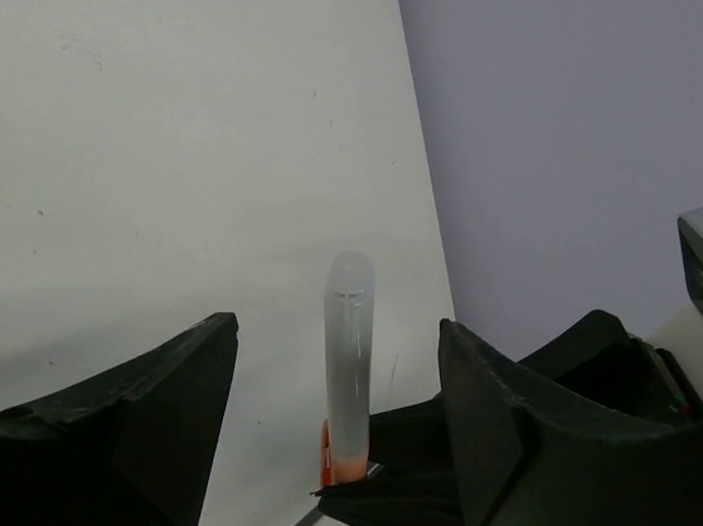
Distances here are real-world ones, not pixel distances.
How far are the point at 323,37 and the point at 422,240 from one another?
0.31m

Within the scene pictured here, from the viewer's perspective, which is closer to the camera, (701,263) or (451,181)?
(701,263)

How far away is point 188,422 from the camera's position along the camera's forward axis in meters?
0.11

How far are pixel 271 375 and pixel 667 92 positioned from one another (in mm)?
628

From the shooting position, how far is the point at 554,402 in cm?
8.2

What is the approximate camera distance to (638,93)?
0.67 meters

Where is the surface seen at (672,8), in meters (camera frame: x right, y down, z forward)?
(0.415, -0.330, 0.638)

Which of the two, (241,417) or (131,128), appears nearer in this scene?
(131,128)

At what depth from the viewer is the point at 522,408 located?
0.08 meters

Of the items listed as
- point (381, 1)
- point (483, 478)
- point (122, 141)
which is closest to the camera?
point (483, 478)

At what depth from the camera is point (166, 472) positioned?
98 millimetres

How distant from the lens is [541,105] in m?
0.73

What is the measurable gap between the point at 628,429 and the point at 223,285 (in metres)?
0.35

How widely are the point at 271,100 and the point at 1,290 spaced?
0.977ft

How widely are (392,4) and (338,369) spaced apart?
2.472 ft

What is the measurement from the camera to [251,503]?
381mm

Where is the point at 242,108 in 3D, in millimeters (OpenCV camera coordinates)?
(-97, -137, 442)

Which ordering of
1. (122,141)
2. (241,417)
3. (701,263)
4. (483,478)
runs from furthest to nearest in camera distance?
(241,417) > (122,141) > (701,263) > (483,478)

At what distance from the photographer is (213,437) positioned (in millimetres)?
130

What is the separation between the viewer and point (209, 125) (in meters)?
0.40

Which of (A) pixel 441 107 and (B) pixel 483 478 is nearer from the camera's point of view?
(B) pixel 483 478

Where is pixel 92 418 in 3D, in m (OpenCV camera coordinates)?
(-0.038, 0.023, 0.072)

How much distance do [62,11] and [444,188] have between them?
615mm
